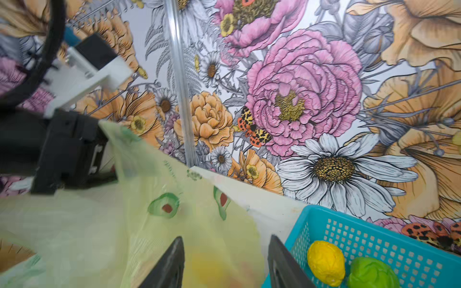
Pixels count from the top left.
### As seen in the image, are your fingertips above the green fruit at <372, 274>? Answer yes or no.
yes

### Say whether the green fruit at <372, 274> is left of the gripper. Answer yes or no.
no

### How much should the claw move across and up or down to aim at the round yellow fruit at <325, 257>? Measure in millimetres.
198 right; 226 down

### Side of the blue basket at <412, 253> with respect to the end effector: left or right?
right

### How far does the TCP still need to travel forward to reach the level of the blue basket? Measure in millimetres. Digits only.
116

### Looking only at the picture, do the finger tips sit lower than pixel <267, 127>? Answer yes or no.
yes

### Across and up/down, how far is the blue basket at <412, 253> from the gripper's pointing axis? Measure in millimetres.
335 right; 192 down

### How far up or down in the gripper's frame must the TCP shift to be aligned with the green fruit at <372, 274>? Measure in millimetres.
219 down

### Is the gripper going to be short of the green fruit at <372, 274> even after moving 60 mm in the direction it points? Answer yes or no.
yes

